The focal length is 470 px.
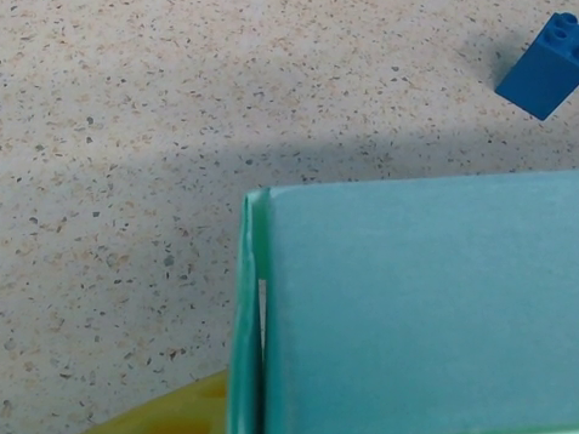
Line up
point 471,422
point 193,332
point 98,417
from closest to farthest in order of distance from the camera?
point 471,422, point 98,417, point 193,332

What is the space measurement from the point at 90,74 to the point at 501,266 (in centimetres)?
23.3

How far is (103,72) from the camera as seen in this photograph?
0.239 metres

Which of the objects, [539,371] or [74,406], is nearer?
[539,371]

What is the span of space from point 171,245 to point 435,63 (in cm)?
19.0

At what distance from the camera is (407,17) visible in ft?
0.987

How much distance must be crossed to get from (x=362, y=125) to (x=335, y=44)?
0.060 m

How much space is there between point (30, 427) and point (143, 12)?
0.218 m

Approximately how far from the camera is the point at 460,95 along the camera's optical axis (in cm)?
27.4

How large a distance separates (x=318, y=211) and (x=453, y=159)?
7.95 inches

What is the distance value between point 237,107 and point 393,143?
0.083m

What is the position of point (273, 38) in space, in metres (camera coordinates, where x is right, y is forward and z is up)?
(-0.009, 0.272, 0.103)

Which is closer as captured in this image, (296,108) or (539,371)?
(539,371)

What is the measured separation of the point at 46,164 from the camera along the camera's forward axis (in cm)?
20.9

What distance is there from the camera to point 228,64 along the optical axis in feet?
0.840

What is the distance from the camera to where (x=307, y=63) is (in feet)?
0.874

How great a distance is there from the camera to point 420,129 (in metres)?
0.257

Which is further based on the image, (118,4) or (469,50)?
(469,50)

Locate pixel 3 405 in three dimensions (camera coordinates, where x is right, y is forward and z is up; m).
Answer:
(-0.102, 0.161, -0.067)

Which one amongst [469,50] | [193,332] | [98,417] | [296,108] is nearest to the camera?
[98,417]

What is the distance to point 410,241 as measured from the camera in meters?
0.063

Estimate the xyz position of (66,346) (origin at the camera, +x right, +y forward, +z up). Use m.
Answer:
(-0.085, 0.174, -0.049)

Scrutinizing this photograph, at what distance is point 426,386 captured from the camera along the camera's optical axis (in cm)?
5.0
